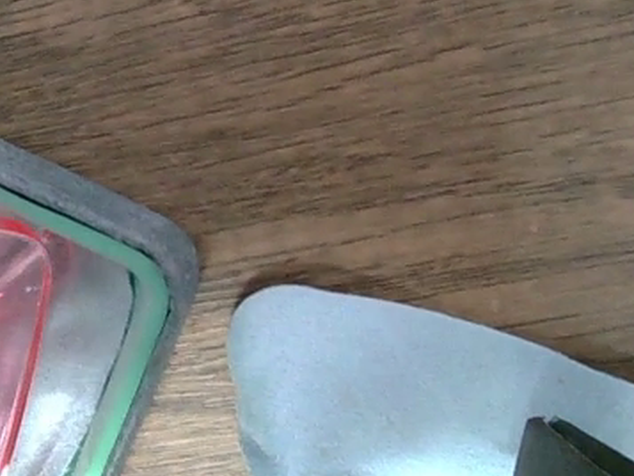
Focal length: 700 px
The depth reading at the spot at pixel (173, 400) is 10.9cm.
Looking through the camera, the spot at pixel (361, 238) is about 10.1cm away.
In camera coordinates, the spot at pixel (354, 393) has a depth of 10.1cm.
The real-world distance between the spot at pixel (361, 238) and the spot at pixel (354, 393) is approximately 2.2cm.
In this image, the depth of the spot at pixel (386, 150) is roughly 9.7cm.
